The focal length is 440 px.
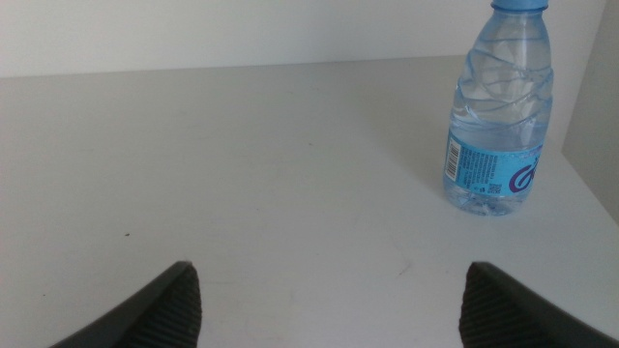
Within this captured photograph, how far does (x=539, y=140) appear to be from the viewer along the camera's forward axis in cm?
30.0

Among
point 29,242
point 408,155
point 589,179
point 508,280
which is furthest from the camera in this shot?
point 589,179

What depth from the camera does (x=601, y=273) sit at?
29.2 centimetres

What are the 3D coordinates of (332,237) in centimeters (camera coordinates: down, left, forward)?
(4.9, -1.7, 33.2)

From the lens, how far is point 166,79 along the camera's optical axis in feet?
1.952

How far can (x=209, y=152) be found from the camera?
0.439m

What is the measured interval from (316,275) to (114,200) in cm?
19.7

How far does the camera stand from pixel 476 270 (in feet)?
0.359

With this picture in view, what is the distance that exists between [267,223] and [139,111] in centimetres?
26.5

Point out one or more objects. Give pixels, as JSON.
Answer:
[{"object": "clear water bottle", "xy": [498, 115]}]

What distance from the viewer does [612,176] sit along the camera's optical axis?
0.568 meters

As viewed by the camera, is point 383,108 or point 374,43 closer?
point 383,108

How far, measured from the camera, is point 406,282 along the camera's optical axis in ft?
0.963

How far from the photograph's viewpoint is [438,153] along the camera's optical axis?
1.373ft

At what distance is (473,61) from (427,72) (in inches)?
11.54

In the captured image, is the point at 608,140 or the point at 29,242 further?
the point at 608,140

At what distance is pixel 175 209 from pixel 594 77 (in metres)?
0.571

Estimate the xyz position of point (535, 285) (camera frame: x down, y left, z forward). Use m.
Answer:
(0.073, -0.147, 0.287)
